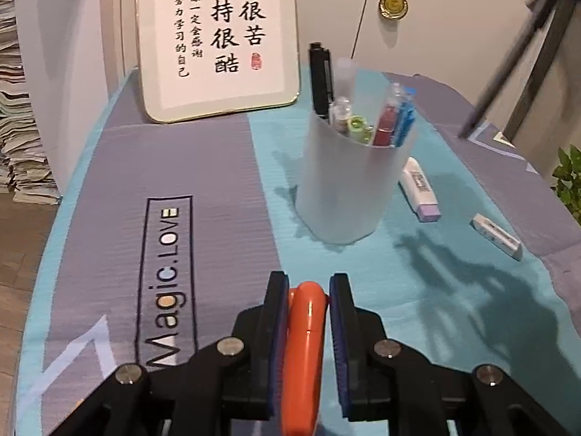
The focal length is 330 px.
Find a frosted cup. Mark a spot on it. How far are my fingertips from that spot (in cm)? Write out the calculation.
Where the fingertips would meet: pixel (312, 285), depth: about 13.1 cm
Frosted cup: pixel (349, 181), depth: about 21.4 cm
Forward = object depth - fingertip depth = 21.4 - 13.1 = 8.3 cm
Right of the fingertips: about 2.3 cm
Down from the fingertips: about -4.6 cm
Total distance = sqrt(forward^2 + right^2 + down^2) = sqrt(8.3^2 + 2.3^2 + (-4.6)^2) = 9.8 cm
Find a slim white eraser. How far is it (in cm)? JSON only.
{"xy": [485, 228], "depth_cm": 29.1}
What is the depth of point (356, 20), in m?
0.640
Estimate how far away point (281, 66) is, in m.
0.379
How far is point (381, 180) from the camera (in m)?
0.220
